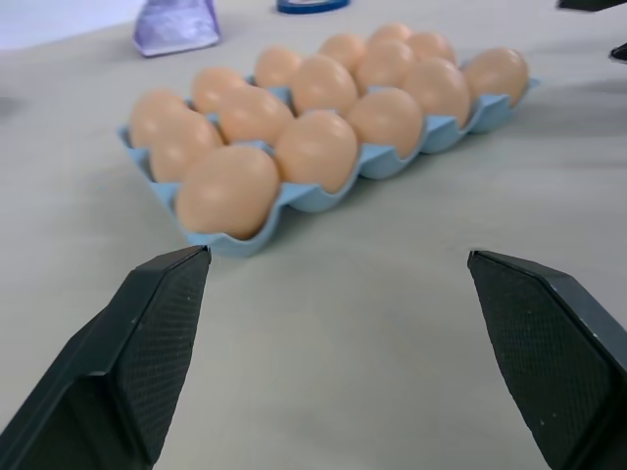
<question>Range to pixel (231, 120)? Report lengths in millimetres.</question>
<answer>207</answer>
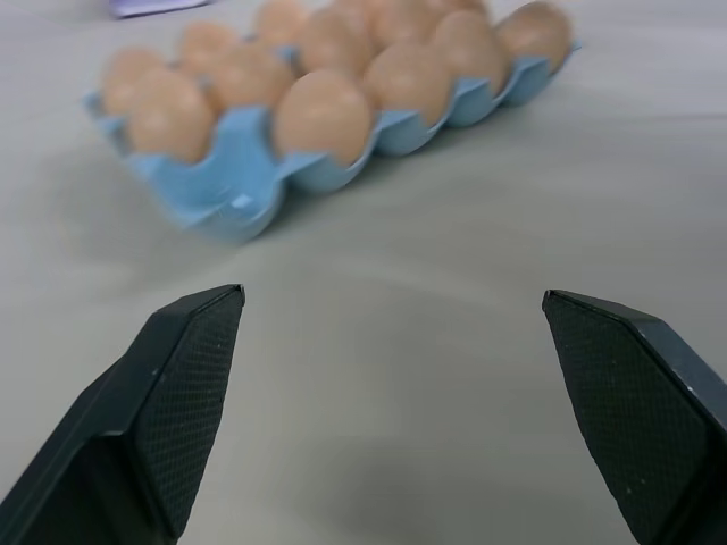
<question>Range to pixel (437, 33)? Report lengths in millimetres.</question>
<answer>219</answer>
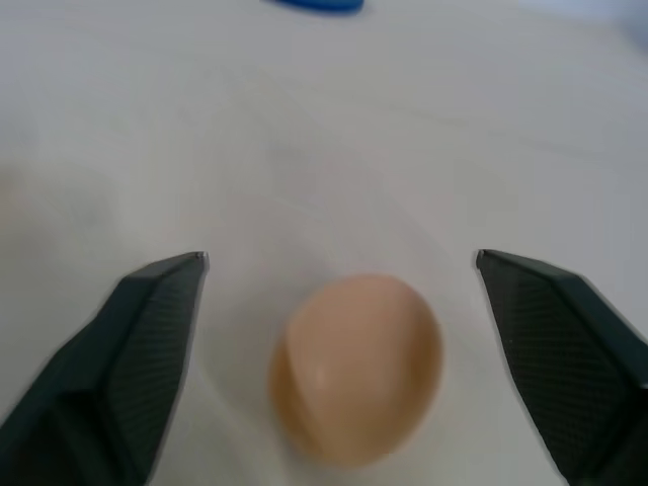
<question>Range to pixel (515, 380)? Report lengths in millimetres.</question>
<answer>84</answer>
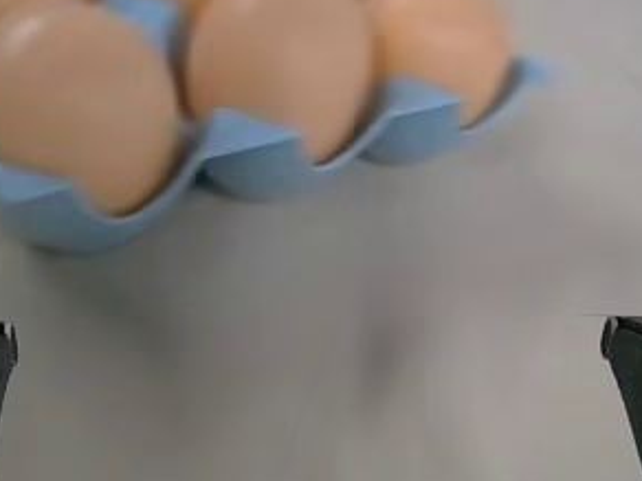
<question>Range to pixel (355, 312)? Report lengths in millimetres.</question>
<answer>192</answer>
